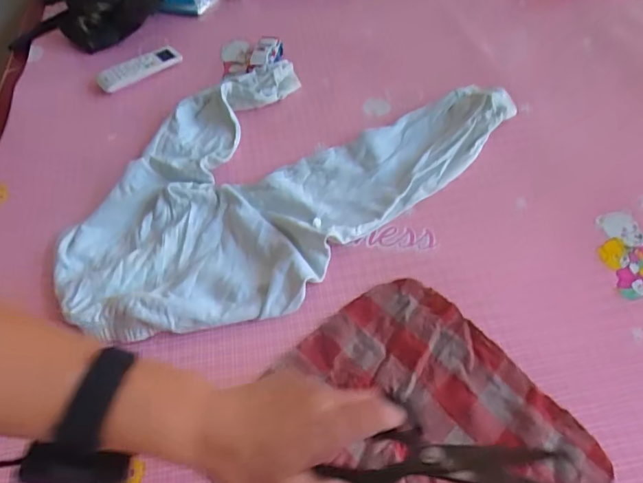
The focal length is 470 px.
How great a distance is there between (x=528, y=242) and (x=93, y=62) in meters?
0.715

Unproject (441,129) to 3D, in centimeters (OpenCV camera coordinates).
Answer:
(15.9, -14.8, 62.4)

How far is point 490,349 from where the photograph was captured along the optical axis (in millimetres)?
457

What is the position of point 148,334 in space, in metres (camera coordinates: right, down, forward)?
(-0.176, 0.094, 0.479)

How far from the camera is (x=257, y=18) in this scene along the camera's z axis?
0.846m

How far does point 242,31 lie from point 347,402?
0.755 m

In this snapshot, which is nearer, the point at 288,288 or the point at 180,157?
the point at 288,288

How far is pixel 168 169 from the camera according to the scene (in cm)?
58.9

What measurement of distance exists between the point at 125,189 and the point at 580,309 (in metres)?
0.532

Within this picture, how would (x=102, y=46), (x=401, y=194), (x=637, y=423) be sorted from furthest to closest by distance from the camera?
(x=102, y=46), (x=401, y=194), (x=637, y=423)

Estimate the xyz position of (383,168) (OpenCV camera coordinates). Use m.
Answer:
(0.078, -0.092, 0.593)

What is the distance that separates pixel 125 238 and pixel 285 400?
361 millimetres

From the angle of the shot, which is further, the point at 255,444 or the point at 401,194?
the point at 401,194

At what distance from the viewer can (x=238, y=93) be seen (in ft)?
2.203

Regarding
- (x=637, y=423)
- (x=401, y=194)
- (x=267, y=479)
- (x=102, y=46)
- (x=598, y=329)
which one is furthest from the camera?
(x=102, y=46)

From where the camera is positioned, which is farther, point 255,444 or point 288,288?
point 288,288

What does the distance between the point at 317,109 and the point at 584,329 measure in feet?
1.588

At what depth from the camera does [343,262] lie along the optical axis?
0.543 meters

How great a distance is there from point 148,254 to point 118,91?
0.331 metres

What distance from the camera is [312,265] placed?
52.7 centimetres

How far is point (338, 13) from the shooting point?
0.880 m

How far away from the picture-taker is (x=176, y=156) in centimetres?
59.6

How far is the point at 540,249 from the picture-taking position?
522 millimetres
